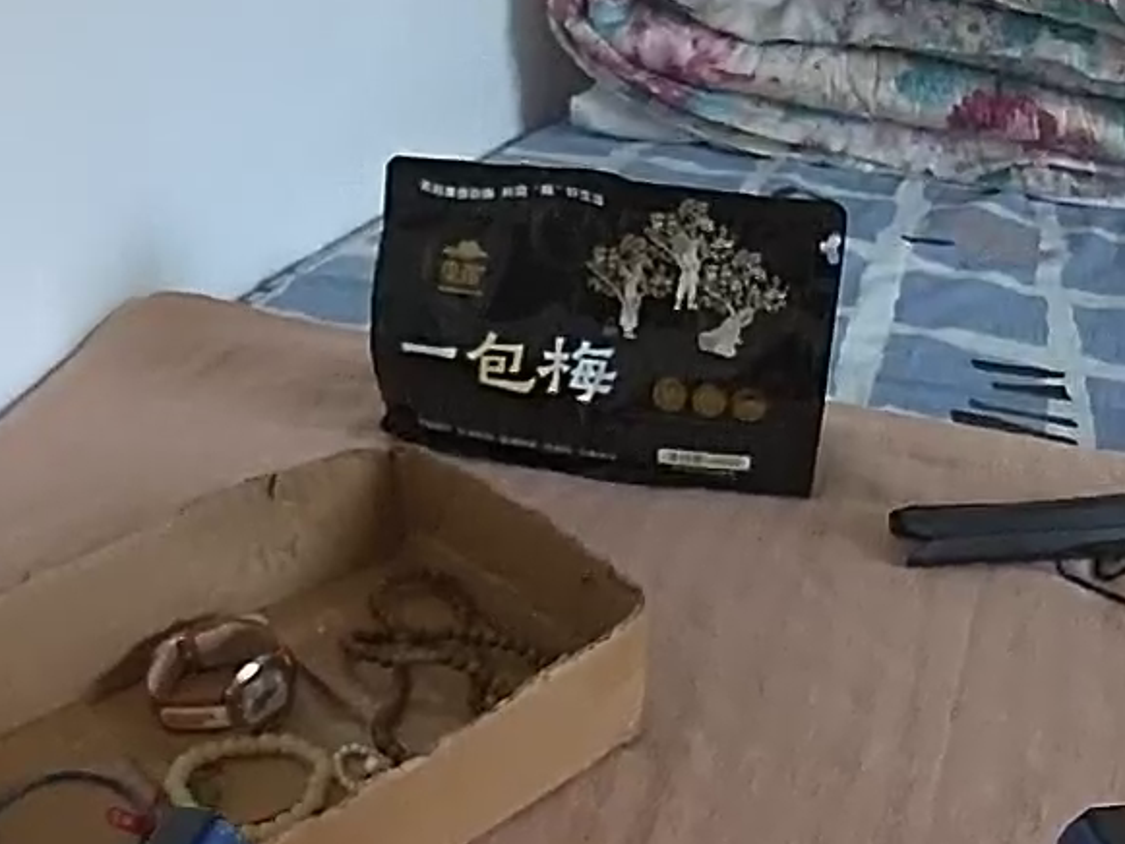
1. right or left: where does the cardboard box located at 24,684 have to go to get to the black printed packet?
right
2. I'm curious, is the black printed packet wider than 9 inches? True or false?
false
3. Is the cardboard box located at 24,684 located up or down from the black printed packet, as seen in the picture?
down
